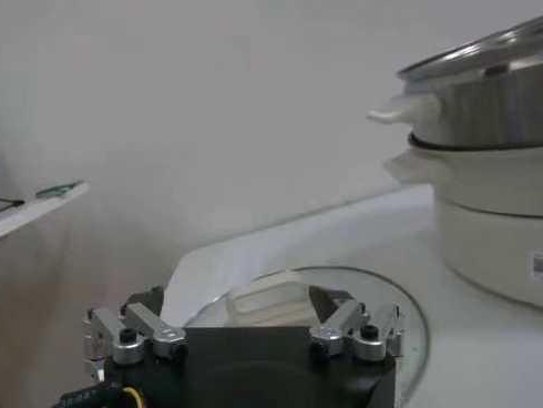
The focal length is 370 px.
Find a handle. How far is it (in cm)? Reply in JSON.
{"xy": [412, 110], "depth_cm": 31.6}
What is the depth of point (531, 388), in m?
0.25
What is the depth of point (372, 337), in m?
0.15
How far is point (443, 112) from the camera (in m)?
0.30
